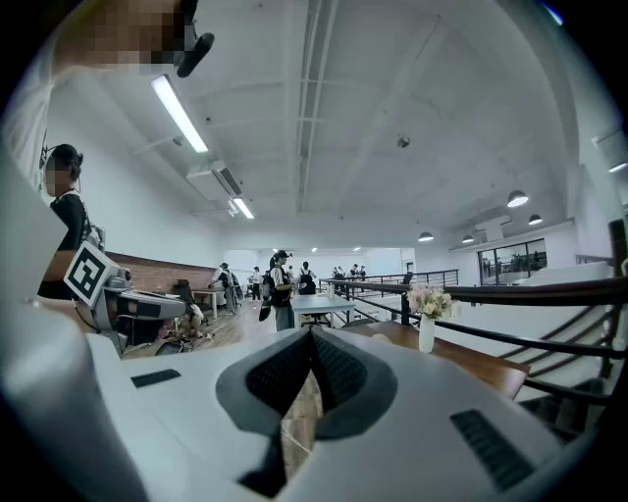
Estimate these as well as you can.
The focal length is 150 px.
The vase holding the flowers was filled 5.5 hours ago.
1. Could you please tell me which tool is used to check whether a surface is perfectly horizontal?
A spirit level
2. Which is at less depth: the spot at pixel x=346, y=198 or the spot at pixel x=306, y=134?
The spot at pixel x=306, y=134 is the nearer one.
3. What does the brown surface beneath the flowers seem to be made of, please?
Wood
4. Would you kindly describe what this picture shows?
A wide-angle view over a gripper shows a large white-walled room with several people, tables, dark railings and a vase of flowers on a wooden surface.
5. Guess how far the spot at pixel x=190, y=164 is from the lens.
About 2.18 meters.
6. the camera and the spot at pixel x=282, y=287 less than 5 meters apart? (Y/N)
Y.
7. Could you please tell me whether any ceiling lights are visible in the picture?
Yes, there are lights on the ceiling.
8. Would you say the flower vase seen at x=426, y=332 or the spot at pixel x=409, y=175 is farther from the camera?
The spot at pixel x=409, y=175 is the farther one.
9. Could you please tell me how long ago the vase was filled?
The vase was filled 5.5 hours ago.
